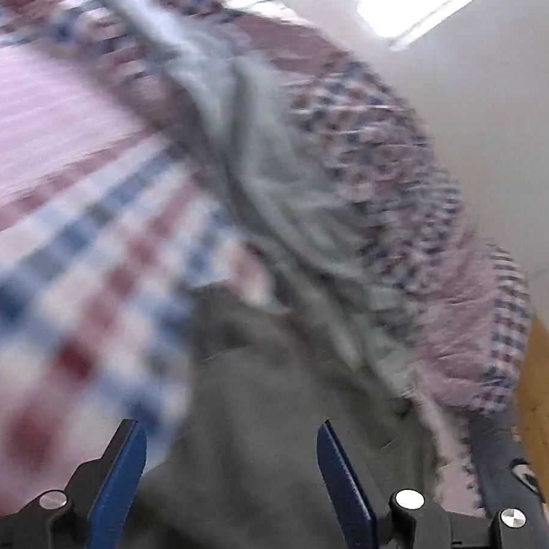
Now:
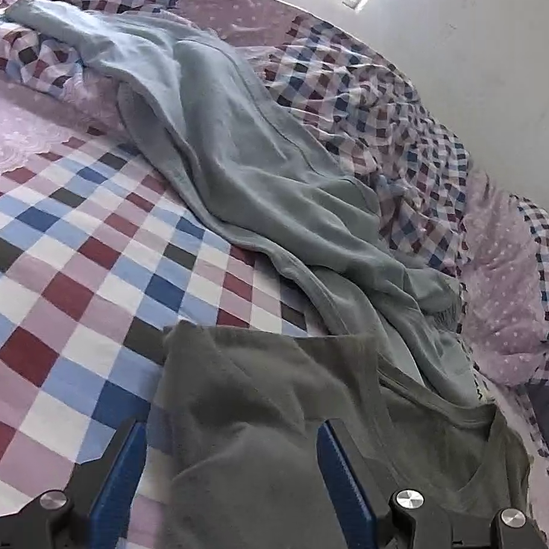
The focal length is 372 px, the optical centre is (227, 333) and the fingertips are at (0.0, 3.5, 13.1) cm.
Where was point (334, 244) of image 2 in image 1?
[317, 253]
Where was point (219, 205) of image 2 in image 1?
[239, 208]
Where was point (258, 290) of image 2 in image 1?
[253, 276]
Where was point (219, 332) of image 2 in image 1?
[219, 318]
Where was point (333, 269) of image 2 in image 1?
[310, 271]
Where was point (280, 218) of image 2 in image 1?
[279, 228]
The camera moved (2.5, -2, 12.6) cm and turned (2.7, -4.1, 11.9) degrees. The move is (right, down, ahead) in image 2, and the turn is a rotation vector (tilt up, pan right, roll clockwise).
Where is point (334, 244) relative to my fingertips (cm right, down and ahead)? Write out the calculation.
Match in image 1: (317, 253)
Lens distortion: small
Without the rotation = (317, 253) rotated by (-2.7, 4.1, -11.9) degrees = (328, 250)
Disparity in x = 328 - 334 = -6 px, too small to triangulate
Estimated depth ~ 33.5 cm
Right of the camera ~ 10.1 cm
Down from the camera ~ -8.4 cm
From the fingertips = (right, down, depth) - fingertips = (10.1, -8.4, 33.5) - (0.0, 3.5, 13.1) = (10.1, -11.9, 20.4) cm
If I closed now, would that point be between the fingertips? no
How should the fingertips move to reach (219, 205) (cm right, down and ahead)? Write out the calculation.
Match in image 1: (239, 208)
Lens distortion: small
Without the rotation = (239, 208) rotated by (-2.7, 4.1, -11.9) degrees = (241, 224)
Disparity in x = 241 - 219 = 22 px
Pixels from centre = 241 - 227 = 14 px
Depth = (focal length * move right - pixels from centre * move ahead) / disparity = (372 * 2.5 - 14 * 12.6) / 22 = (930 - 176.4) / 22 = 753.6 / 22 = 34.3 cm
Right of the camera ~ -0.8 cm
Down from the camera ~ -12.2 cm
From the fingertips = (right, down, depth) - fingertips = (-0.8, -12.2, 34.3) - (0.0, 3.5, 13.1) = (-0.8, -15.7, 21.2) cm
If I closed now, would that point be between the fingertips? no
